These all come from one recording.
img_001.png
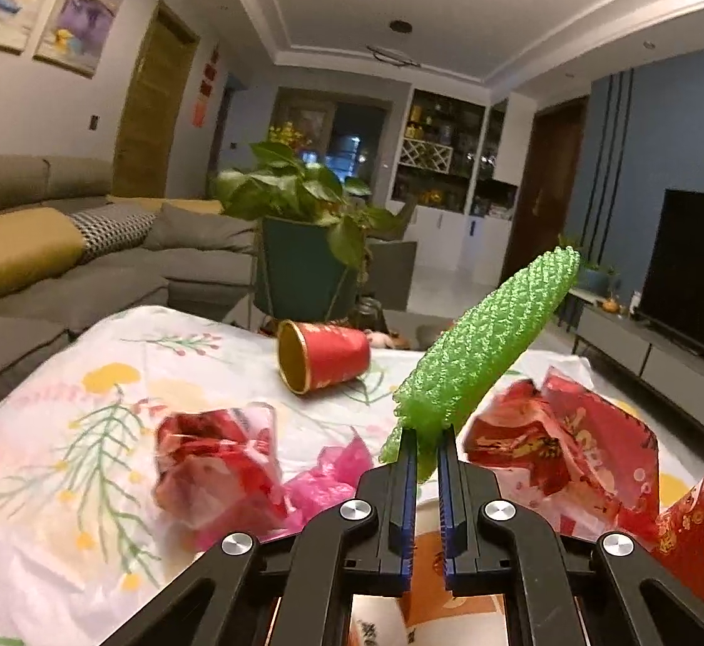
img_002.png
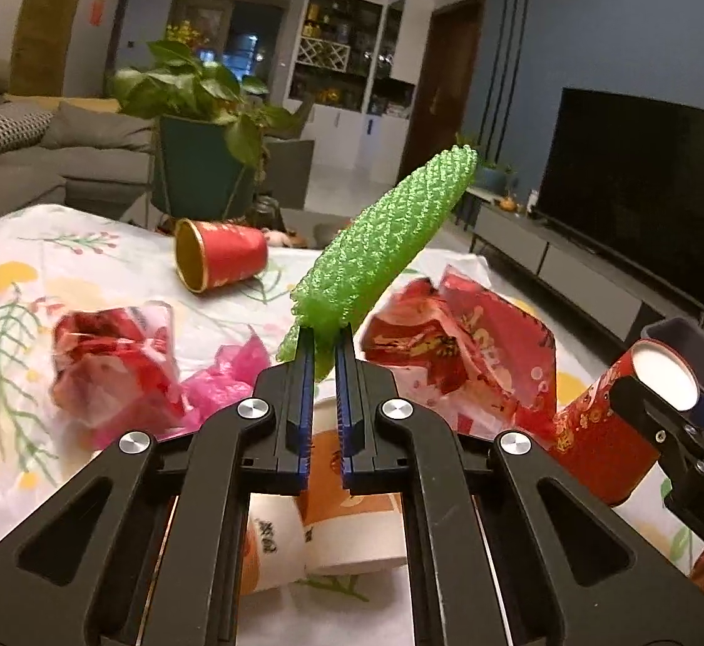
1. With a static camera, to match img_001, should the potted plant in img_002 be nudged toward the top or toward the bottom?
toward the bottom
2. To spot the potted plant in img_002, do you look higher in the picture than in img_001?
yes
